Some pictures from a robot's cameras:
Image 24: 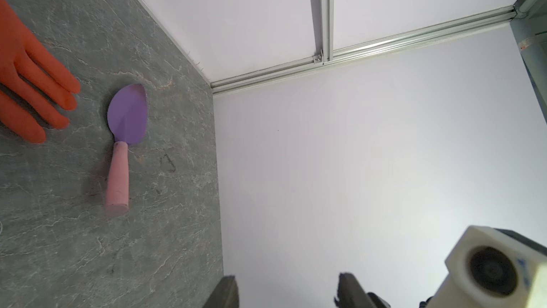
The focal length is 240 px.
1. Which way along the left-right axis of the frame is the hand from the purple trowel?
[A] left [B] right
B
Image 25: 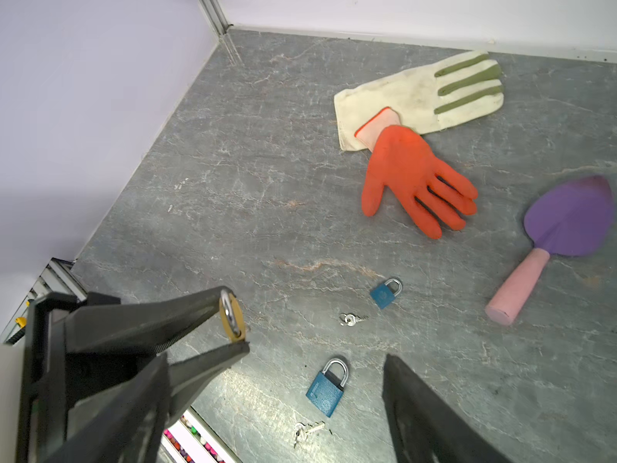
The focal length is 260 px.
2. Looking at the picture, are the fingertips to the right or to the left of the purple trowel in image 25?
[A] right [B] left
B
